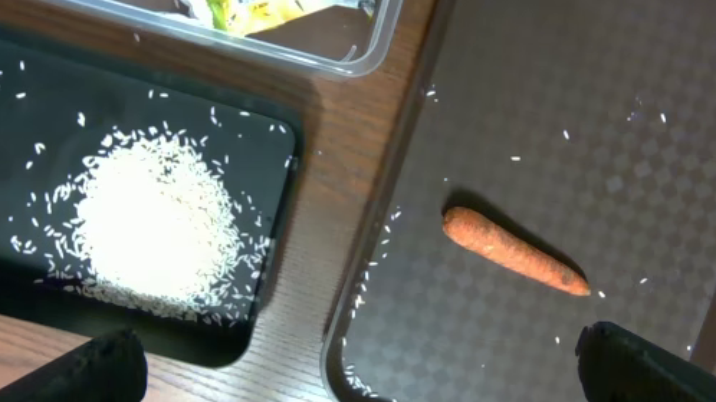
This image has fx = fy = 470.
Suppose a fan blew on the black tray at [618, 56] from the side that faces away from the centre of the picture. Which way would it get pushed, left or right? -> left
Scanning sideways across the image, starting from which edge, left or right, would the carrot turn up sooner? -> right
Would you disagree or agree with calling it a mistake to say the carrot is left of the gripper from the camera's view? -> agree
